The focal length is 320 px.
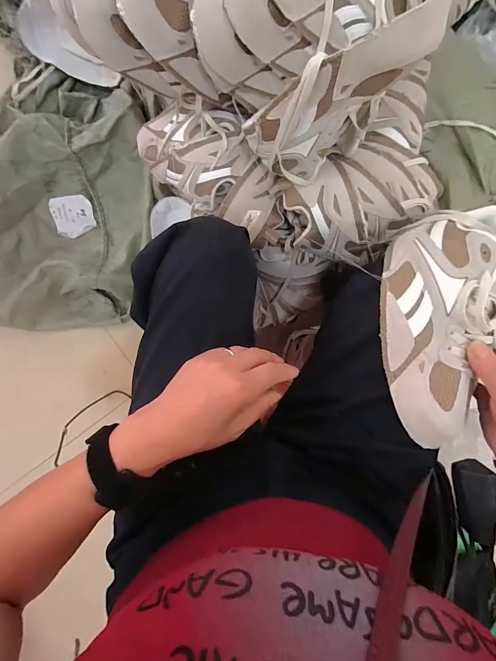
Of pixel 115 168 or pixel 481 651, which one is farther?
pixel 115 168

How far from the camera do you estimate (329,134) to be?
0.350 metres

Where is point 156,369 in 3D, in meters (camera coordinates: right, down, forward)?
(-0.096, 0.039, 0.333)

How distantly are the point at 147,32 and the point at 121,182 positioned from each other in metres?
0.411

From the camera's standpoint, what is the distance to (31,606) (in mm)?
474

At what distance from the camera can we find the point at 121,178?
0.697m

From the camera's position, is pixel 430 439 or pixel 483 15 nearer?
pixel 430 439

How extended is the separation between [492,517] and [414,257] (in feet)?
0.842

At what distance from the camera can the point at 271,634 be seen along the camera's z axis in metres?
0.166

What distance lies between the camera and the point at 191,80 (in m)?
0.386

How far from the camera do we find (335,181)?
415 mm

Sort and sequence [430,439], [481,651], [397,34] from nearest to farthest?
[481,651], [397,34], [430,439]

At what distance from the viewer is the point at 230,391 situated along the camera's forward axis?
26.0 cm

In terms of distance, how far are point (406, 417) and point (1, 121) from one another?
959mm

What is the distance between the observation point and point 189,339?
1.077ft

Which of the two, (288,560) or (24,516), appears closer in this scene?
(288,560)

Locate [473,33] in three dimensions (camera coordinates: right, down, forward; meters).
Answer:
(0.461, -0.614, 0.665)

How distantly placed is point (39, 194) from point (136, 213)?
217 millimetres

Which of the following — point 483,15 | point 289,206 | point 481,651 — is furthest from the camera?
point 483,15

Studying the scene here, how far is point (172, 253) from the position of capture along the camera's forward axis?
0.338 metres

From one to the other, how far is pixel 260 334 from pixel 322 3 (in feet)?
1.805

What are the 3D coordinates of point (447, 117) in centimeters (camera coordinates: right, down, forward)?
(33.5, -36.4, 55.1)

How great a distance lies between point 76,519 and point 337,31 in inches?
22.44
